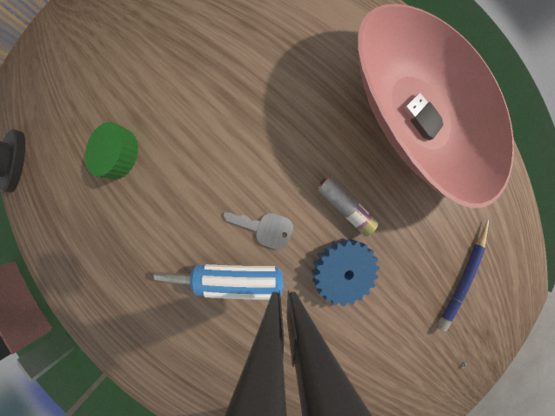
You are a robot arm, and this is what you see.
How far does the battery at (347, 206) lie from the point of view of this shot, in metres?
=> 0.140
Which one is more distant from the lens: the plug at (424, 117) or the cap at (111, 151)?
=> plug
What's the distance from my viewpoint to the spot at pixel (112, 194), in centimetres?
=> 14.6
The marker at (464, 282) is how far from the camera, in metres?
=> 0.151
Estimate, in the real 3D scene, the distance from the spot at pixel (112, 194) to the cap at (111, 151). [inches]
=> 1.6
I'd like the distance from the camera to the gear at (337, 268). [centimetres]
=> 14.1
